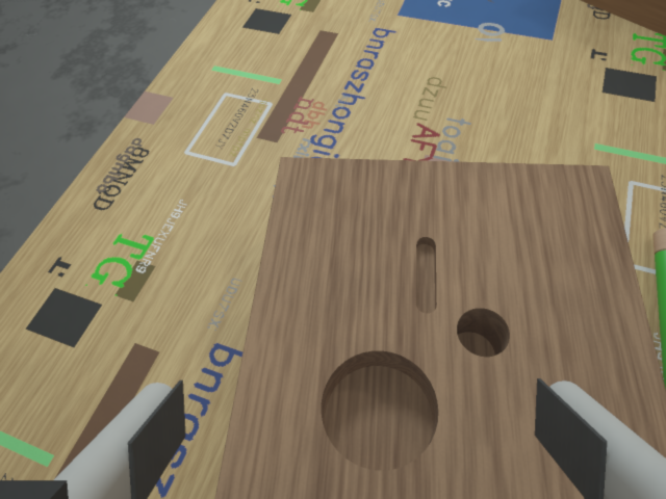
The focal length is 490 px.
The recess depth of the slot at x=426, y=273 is 0.005 metres.
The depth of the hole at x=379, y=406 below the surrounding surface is 0.017 metres.
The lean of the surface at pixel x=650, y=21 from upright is 0 degrees.
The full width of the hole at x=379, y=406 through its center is 0.037 metres.
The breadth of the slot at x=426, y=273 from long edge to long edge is 0.007 metres.
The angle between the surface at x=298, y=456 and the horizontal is 0 degrees.
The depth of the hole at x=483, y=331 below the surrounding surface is 0.023 metres.
